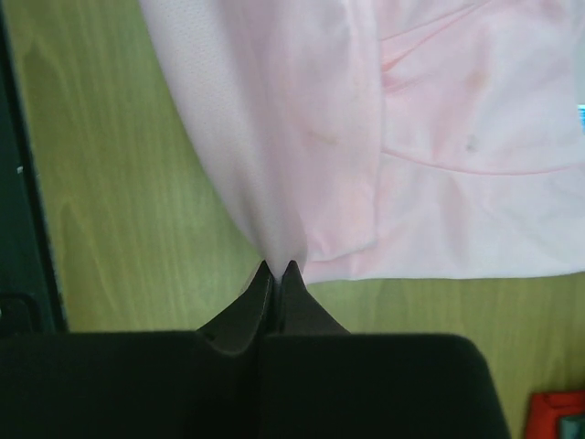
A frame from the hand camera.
> Now determine: the shirt seen at (439,137) or the spot at pixel (547,362), which is farther from the camera?
the spot at pixel (547,362)
> What's the straight distance from the spot at pixel (416,236) over to the shirt seen at (439,137)?
3 in
> Is the spot at pixel (96,160) less than 20 in from the camera? (Y/N)
Y
> What's the depth of the spot at pixel (437,94) in this frame?
10 in
